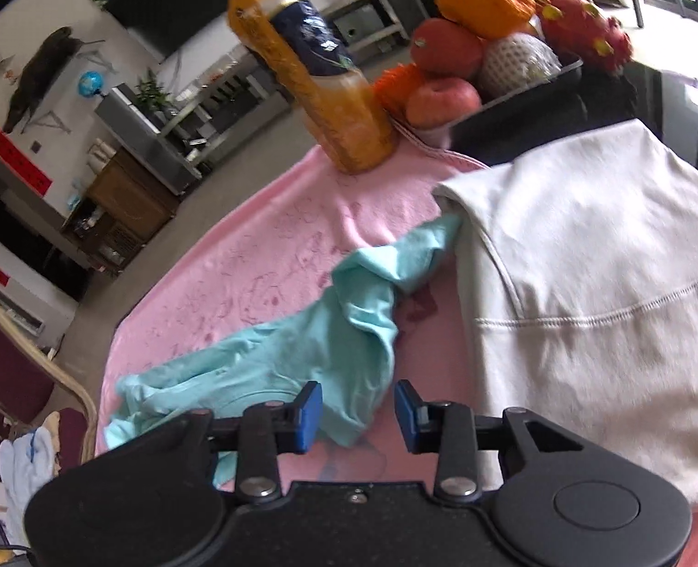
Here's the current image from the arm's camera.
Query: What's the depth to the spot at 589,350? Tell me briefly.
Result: The camera sees the spot at 589,350 at a depth of 0.138 m.
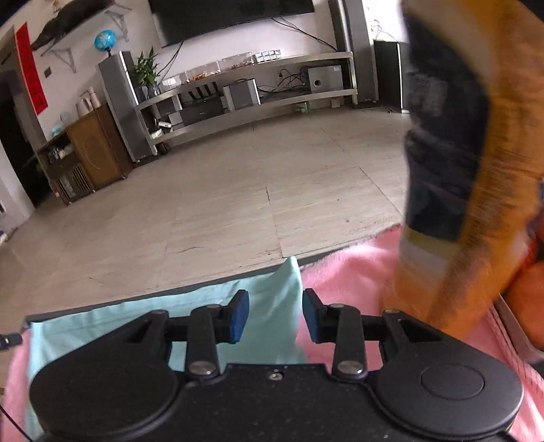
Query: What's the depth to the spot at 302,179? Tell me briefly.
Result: The camera sees the spot at 302,179 at a depth of 1.149 m.
